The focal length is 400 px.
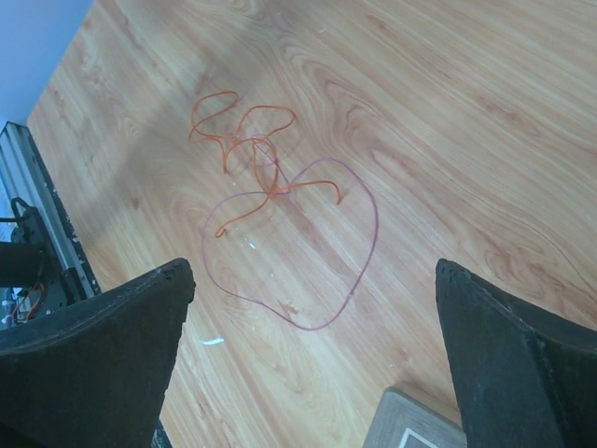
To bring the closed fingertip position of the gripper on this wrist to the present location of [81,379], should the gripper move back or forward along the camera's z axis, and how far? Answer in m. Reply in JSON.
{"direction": "back", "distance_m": 0.063}

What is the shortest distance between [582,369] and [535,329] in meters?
0.020

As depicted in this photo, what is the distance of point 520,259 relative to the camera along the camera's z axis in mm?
264

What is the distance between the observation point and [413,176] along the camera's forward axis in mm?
315

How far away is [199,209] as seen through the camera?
44.7 cm

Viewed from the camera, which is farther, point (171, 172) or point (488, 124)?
point (171, 172)

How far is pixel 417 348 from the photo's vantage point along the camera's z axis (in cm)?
29.6

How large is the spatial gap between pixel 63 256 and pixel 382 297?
0.474 m

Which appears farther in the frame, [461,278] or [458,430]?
[458,430]

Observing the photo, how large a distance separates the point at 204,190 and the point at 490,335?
0.388 meters

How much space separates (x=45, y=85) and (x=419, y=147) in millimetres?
709

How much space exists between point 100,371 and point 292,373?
0.922 ft

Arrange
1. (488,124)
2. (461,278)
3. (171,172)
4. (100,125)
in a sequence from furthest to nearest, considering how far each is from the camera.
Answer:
(100,125) > (171,172) > (488,124) > (461,278)

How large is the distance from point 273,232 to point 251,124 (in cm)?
12.0

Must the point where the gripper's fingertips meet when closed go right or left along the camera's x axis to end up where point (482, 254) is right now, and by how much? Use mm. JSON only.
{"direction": "right", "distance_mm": 128}

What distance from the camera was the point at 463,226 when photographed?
289 mm

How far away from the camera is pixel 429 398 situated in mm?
278

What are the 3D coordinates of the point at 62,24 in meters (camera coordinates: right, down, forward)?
(-0.381, -0.323, 0.668)

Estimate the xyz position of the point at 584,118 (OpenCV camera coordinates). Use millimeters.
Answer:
(192, -71, 253)

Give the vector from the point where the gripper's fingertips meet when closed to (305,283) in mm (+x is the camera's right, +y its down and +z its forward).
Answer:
(2, 36, 209)

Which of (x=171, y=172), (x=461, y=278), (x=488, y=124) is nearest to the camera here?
(x=461, y=278)

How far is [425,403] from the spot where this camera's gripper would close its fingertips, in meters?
0.180

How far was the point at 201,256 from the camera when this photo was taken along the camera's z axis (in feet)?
1.432

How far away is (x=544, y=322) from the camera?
8.2cm

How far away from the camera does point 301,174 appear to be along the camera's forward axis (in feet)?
1.237

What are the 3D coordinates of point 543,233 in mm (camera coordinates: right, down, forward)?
(165, 7, 258)

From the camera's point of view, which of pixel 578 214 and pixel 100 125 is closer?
pixel 578 214
